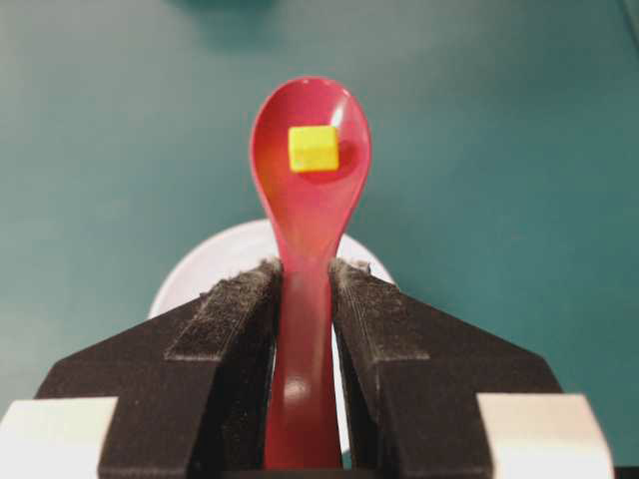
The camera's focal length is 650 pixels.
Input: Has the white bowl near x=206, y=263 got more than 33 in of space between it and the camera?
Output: nope
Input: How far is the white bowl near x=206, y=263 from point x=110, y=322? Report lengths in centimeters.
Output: I'd say 10.1 cm.
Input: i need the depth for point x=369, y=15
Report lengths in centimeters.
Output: Estimated at 59.7 cm.
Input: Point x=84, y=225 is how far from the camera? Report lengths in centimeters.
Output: Around 50.1 cm.
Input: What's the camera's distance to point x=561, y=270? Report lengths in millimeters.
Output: Maybe 475 mm.
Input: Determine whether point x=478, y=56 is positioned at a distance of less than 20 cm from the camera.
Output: nope
